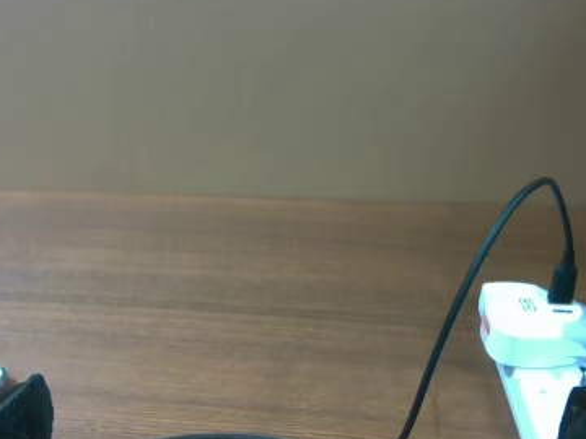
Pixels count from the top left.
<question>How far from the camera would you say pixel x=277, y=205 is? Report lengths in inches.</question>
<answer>24.7</answer>
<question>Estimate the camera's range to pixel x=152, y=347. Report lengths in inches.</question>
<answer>15.7</answer>
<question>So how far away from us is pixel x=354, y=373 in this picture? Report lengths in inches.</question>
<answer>14.6</answer>
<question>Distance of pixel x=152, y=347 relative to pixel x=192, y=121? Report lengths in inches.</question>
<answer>11.6</answer>
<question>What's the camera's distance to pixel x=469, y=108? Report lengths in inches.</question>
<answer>22.6</answer>
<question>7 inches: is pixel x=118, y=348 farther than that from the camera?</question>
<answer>Yes</answer>
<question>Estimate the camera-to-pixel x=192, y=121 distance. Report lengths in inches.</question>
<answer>23.9</answer>
